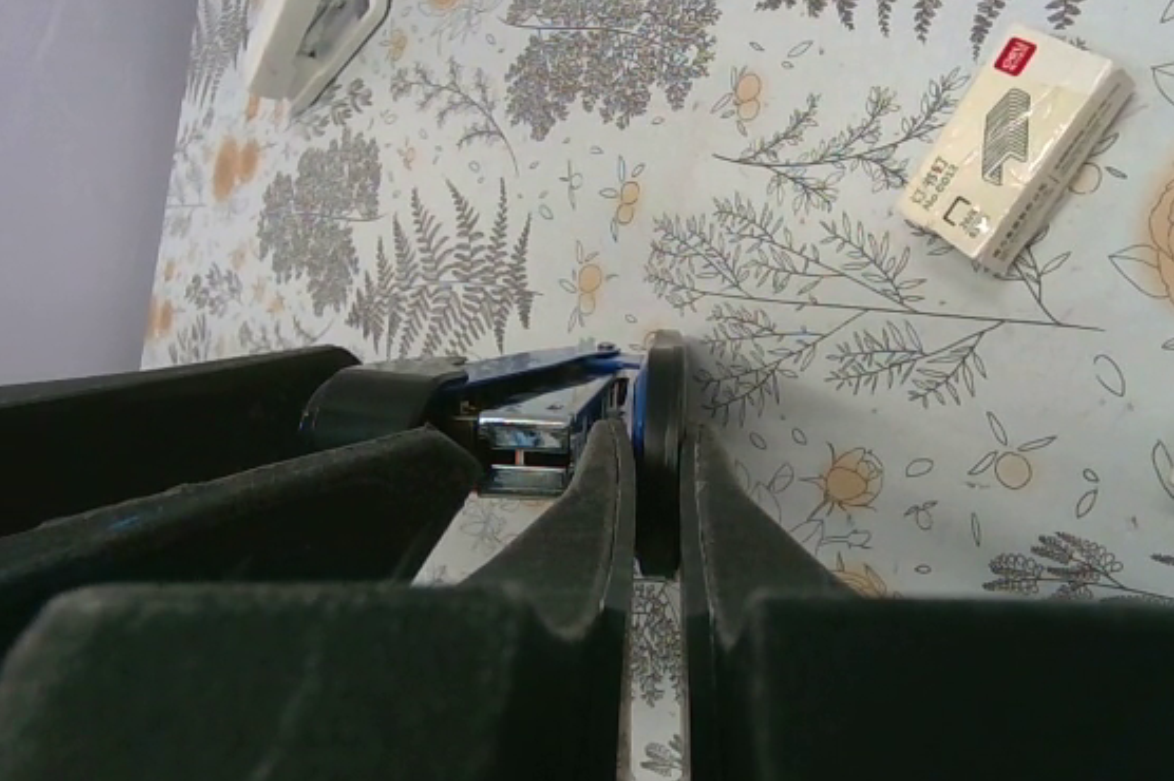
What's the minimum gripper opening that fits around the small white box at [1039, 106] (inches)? Maybe 1.3 inches.
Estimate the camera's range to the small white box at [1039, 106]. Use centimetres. About 19.5 centimetres from the camera.
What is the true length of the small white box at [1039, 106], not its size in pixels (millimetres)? Looks like 53 millimetres.
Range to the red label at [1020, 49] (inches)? Its depth is about 7.9 inches.
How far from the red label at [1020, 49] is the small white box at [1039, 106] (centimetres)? Straight line: 1.7 centimetres.
